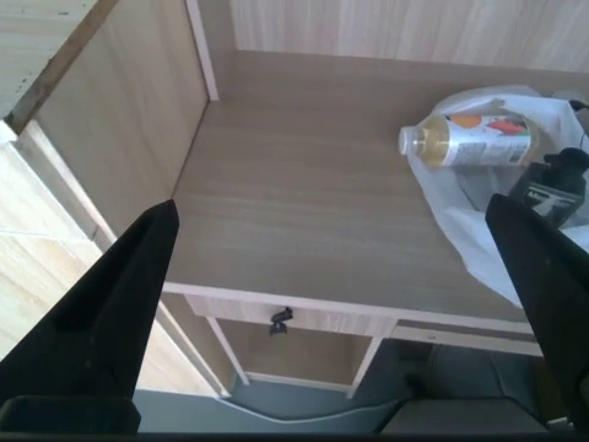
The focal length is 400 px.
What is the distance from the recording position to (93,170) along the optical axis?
0.370 metres

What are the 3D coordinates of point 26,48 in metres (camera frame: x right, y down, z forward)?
(-0.206, -0.132, 0.315)

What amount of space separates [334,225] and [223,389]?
67.3cm

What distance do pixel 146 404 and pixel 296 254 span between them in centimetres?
82.8

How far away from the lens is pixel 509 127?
54.7 centimetres

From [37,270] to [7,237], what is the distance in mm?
75

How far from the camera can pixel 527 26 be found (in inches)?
25.49

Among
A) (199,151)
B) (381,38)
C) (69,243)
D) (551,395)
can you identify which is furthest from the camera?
(551,395)

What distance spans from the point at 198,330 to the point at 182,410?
1.559ft

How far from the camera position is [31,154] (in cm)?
30.3

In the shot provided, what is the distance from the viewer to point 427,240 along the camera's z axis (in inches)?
20.38

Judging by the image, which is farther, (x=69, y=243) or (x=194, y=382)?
(x=194, y=382)

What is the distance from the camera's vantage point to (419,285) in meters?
0.481

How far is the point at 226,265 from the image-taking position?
0.497 metres

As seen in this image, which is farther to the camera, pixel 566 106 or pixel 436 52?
pixel 436 52

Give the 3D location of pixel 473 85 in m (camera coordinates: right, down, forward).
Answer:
(0.302, -0.228, 0.694)

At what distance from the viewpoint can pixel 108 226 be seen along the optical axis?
0.402 metres
